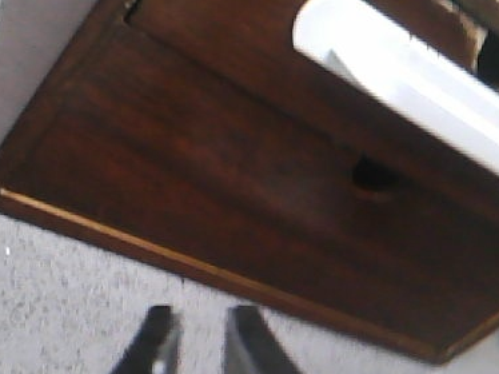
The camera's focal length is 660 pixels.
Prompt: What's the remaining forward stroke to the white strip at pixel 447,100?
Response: 185 millimeters

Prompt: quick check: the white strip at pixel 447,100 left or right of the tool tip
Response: right

